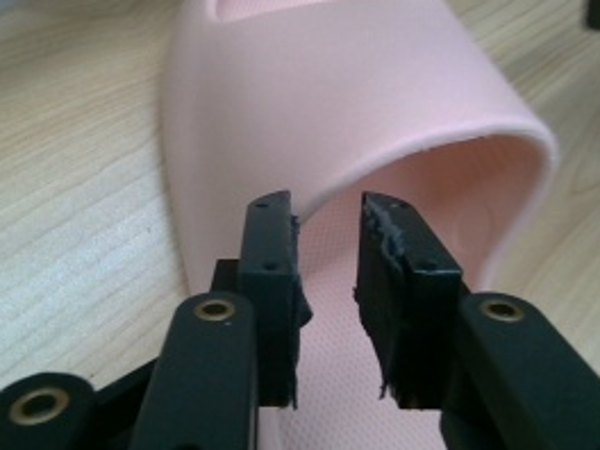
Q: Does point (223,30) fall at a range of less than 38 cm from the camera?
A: Yes.
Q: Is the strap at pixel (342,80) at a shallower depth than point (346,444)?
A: Yes.
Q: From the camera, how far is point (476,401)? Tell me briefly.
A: The photo places point (476,401) at a depth of 7.2 cm.
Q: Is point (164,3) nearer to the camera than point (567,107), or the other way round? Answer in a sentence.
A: Between point (567,107) and point (164,3), the lens is nearest to point (164,3).
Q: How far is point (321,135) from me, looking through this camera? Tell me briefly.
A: The depth of point (321,135) is 11.6 cm.
